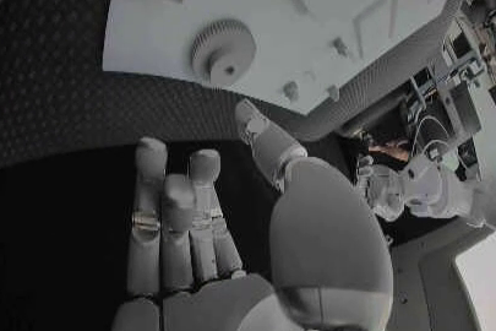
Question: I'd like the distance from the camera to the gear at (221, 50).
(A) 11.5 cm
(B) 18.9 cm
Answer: A

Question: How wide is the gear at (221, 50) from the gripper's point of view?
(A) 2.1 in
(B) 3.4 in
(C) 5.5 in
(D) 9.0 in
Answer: A

